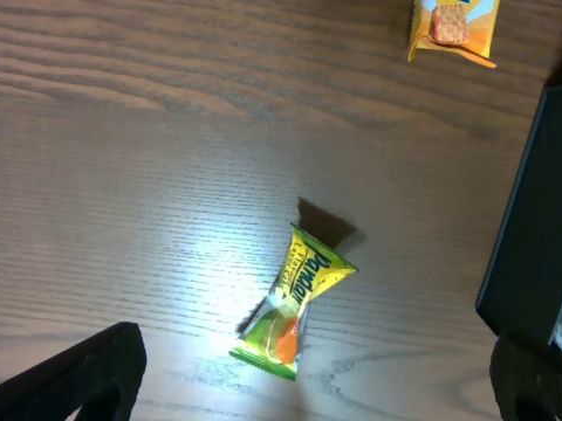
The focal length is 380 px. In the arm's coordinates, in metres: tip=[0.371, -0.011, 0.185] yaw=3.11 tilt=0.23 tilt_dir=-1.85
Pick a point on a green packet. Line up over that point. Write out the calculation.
Green packet: pixel (314, 269)
Going straight down, the gripper lands at: (298, 197)
Offset right in the picture: about 0.009 m
Offset up in the picture: about -0.044 m
Picture right, in the arm's axes = (cos(yaw), sin(yaw)) = (cos(3.11), sin(3.11)) = (-1.000, 0.032)
Picture up, in the arm's axes = (-sin(yaw), cos(yaw)) = (-0.032, -1.000)
Move = offset right * picture right + offset up * picture up = 0.009 * (-1.000, 0.032) + (-0.044) * (-0.032, -1.000) = (-0.008, 0.044) m
Target = tip + move = (0.371, -0.011) + (-0.008, 0.044) = (0.363, 0.033) m
Distance to move = sqrt((-0.008)^2 + 0.044^2) = 0.045 m
Lined up to begin with (within 0.02 m)? 0.045 >= 0.02, so no
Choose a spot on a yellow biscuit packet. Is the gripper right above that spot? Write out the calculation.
Yellow biscuit packet: pixel (451, 22)
Going straight down, the gripper lands at: (298, 197)
Offset right in the picture: about 0.092 m
Offset up in the picture: about 0.115 m
Picture right, in the arm's axes = (cos(yaw), sin(yaw)) = (cos(3.11), sin(3.11)) = (-1.000, 0.032)
Picture up, in the arm's axes = (-sin(yaw), cos(yaw)) = (-0.032, -1.000)
Move = offset right * picture right + offset up * picture up = 0.092 * (-1.000, 0.032) + 0.115 * (-0.032, -1.000) = (-0.096, -0.112) m
Target = tip + move = (0.371, -0.011) + (-0.096, -0.112) = (0.275, -0.123) m
Distance to move = sqrt((-0.096)^2 + (-0.112)^2) = 0.148 m
Lined up (within 0.02 m)? 0.148 >= 0.02, so no
